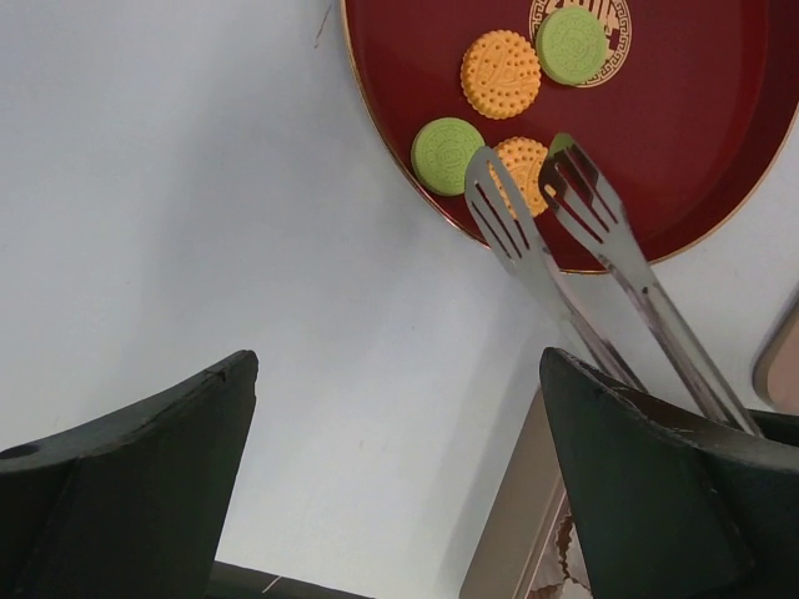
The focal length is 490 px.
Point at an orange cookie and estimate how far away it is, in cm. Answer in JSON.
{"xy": [501, 69], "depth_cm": 28.0}
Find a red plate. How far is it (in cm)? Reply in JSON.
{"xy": [687, 119], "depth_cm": 32.1}
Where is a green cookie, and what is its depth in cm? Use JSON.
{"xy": [569, 38], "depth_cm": 29.0}
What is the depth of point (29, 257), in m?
0.251
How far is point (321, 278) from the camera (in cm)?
28.5
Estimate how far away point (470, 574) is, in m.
0.324
